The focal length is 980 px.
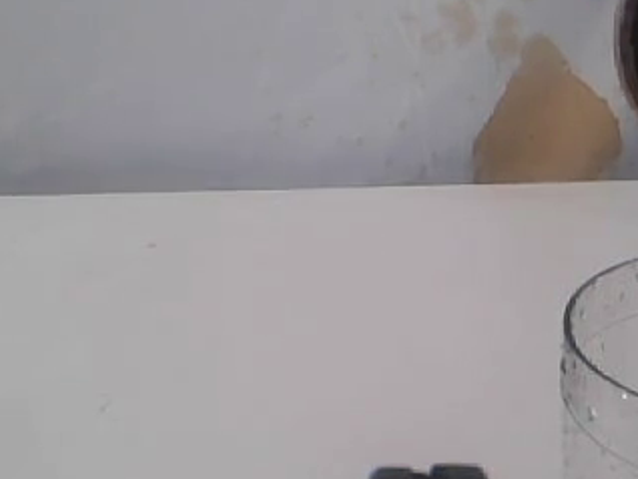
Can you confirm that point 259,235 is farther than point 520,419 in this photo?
Yes

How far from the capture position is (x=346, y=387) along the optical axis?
0.489 metres

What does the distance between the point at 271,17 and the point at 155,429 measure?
327mm

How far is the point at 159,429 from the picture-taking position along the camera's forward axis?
472 mm

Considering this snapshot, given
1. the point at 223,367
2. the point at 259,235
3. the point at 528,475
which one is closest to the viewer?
the point at 528,475

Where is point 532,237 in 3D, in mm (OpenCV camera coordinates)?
(137, -1, 623)

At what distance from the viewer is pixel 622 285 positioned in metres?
0.269

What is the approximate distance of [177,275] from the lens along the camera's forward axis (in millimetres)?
616

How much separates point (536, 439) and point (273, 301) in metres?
0.195

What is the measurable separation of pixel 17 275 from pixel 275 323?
0.601 ft

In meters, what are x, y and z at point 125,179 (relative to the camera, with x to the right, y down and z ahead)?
(-0.144, -0.045, 0.761)

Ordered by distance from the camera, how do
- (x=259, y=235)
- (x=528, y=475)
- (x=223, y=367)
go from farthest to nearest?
(x=259, y=235) > (x=223, y=367) > (x=528, y=475)

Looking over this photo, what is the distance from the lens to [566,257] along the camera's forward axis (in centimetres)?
59.3

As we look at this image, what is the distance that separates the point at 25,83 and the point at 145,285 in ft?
0.691

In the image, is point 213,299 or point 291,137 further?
point 291,137

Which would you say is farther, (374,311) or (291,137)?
(291,137)

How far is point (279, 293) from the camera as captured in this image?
583mm

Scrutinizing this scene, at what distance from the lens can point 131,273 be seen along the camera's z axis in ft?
2.047

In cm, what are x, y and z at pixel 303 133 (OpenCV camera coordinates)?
(-1.1, -7.7, 72.5)

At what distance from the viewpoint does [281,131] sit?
727 millimetres

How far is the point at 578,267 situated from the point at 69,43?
1.260ft

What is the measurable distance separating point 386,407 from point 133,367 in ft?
0.460

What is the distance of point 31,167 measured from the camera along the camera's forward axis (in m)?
0.763
